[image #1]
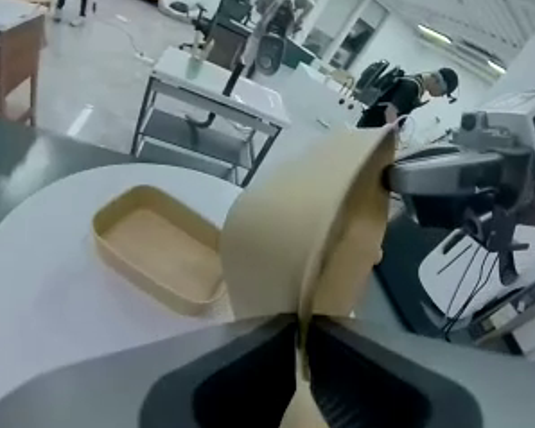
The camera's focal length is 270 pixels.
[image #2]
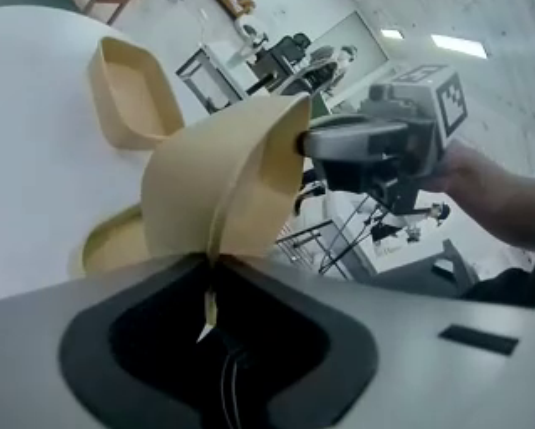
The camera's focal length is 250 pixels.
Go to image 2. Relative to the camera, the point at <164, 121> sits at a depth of 1 ft.
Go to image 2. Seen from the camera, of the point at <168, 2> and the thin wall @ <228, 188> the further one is the point at <168, 2>.
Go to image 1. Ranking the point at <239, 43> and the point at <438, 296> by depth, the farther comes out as the point at <239, 43>.
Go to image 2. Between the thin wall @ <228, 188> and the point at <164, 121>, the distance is 1 ft.
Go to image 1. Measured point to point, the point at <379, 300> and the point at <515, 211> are 5 ft apart.
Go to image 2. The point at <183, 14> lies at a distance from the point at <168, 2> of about 1 ft.
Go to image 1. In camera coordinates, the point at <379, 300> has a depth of 5 ft.
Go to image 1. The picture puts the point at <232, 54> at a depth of 10 ft.
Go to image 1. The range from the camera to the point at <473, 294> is 4 ft.
